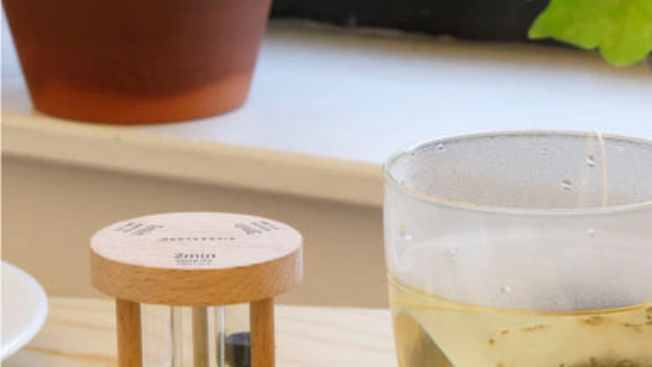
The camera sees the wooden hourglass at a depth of 57.6cm.
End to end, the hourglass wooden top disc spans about 5.7cm.
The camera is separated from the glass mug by 58.8cm.
